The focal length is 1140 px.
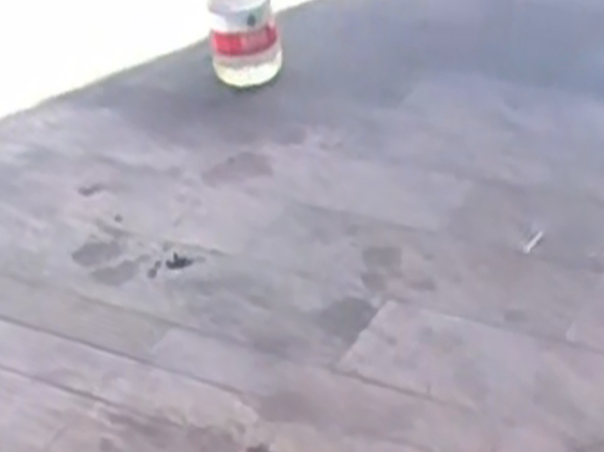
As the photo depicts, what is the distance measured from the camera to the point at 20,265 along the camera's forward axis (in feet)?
5.963

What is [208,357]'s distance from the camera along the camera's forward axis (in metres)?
1.629

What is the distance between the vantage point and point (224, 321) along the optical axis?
168.3 cm

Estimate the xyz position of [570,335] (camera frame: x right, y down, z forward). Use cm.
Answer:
(38.9, 15.9, 163.4)

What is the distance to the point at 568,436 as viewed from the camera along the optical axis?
1.472 metres

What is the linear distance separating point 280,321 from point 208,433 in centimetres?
21.1

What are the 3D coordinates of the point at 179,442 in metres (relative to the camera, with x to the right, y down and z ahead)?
(-0.164, 0.290, 1.512)

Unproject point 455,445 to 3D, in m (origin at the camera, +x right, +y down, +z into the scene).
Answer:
(0.202, 0.289, 1.472)

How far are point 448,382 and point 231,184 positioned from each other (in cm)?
58.5

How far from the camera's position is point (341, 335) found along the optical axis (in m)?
1.630

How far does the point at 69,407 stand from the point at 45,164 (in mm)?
572

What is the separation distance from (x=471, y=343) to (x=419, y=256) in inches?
7.95

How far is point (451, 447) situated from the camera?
4.823ft

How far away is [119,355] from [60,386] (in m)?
0.097

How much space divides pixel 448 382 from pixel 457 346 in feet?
0.291

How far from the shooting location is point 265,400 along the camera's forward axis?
1560 mm

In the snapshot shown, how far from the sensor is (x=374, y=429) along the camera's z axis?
1505 mm

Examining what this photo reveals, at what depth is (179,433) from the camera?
4.997 ft
